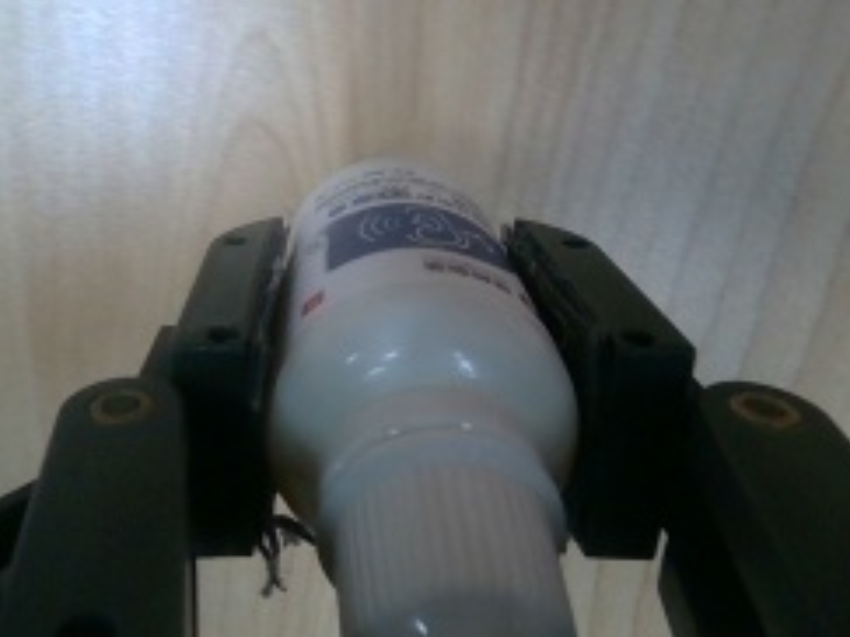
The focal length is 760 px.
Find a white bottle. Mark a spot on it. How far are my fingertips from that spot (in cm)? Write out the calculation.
Where the fingertips would meet: pixel (380, 310), depth ≈ 11.2 cm
White bottle: pixel (421, 400), depth ≈ 7.1 cm
Forward = object depth - fingertip depth = 7.1 - 11.2 = -4.1 cm
Right of the fingertips ≈ 0.1 cm
Down from the fingertips ≈ 0.5 cm
Straight-line distance = √(forward² + right² + down²) = √((-4.1)² + 0.1² + 0.5²) = 4.1 cm
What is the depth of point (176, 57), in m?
0.133
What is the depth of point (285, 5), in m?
0.129
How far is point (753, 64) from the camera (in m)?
0.129
